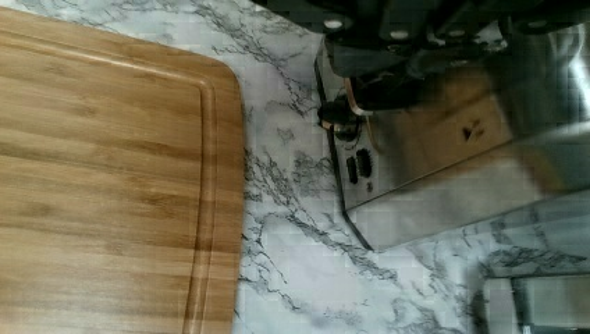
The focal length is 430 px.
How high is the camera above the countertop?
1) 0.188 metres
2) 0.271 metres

2

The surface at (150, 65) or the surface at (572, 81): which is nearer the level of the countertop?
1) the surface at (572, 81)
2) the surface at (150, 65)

2

